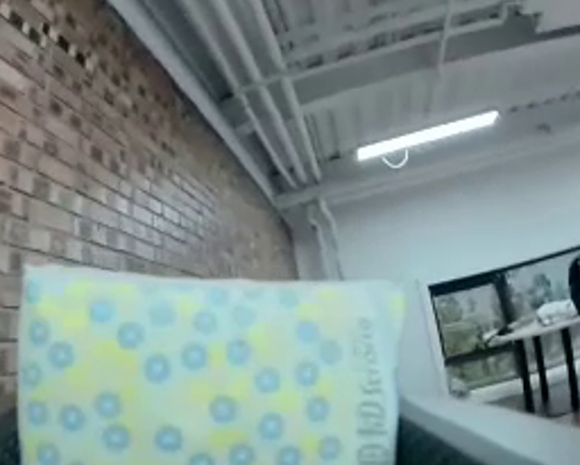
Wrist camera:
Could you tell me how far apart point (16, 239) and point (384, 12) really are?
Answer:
231.4 cm
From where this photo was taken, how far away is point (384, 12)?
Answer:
197.2 cm
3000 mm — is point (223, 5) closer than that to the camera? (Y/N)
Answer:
Y
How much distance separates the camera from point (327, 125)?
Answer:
306.0 cm
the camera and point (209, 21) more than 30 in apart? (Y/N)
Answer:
Y
